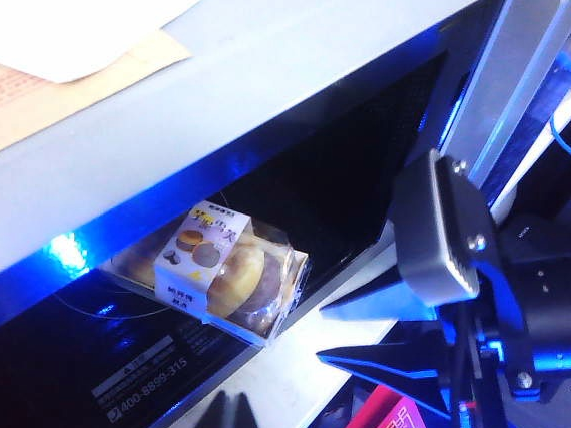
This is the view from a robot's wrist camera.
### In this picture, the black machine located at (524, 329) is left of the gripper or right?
The black machine located at (524, 329) is positioned to the gripper's right.

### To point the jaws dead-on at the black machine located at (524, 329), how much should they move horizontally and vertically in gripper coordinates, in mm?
To center the black machine located at (524, 329) on the tool axis, the gripper moves 124 mm right and 70 mm down.

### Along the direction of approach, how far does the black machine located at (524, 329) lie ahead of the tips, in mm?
Projected onto the approach axis, the distance from the fingertips to the black machine located at (524, 329) comes to 98 mm.

